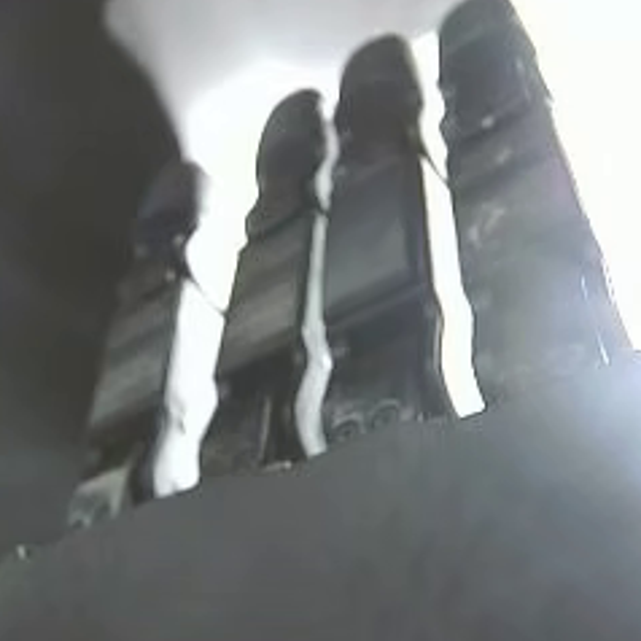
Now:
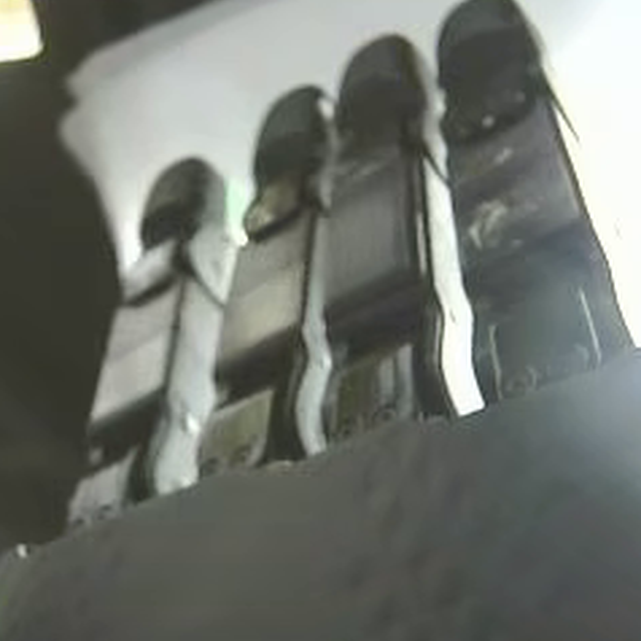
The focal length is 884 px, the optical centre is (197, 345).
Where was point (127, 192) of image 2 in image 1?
[180, 73]
